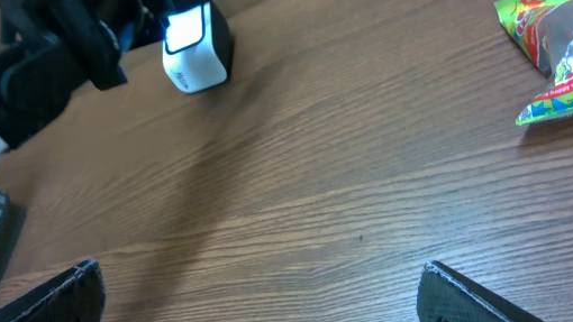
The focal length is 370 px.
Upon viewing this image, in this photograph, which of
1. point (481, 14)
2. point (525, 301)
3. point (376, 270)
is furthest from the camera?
point (481, 14)

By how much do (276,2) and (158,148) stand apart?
298 millimetres

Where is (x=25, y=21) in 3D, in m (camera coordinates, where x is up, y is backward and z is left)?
(0.099, -0.239, 0.185)

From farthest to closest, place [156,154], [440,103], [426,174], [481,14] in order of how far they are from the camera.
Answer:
1. [156,154]
2. [481,14]
3. [440,103]
4. [426,174]

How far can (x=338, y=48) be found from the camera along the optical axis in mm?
469

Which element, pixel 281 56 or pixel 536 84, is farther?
pixel 281 56

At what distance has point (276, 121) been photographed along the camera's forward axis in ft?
1.49

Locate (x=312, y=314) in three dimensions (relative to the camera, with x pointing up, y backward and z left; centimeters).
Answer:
(-13.6, -32.9, -2.3)

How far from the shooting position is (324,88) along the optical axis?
17.60 inches

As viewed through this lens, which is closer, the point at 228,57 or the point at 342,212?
the point at 342,212

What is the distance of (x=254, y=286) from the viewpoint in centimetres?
36.5

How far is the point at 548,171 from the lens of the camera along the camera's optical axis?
304 mm

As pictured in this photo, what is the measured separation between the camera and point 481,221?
307mm

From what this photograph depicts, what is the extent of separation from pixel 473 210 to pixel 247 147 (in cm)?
25.5

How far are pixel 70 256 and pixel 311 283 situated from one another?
373 millimetres

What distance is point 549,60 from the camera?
29.8cm

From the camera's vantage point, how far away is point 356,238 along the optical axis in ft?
1.13

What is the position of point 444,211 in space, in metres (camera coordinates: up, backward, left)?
(-0.043, -0.323, -0.134)

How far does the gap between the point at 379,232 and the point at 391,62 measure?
19.9 centimetres

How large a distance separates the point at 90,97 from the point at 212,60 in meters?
0.37

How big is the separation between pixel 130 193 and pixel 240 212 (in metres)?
0.20

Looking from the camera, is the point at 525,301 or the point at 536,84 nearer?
the point at 525,301

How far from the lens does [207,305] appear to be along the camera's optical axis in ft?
1.24
